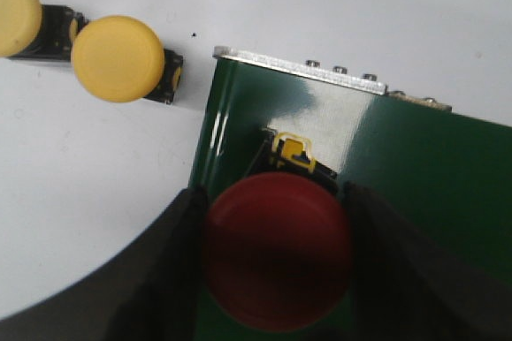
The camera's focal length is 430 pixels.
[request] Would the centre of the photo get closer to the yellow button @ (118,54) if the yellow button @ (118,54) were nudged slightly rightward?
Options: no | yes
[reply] yes
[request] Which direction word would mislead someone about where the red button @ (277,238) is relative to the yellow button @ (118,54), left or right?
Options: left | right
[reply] left
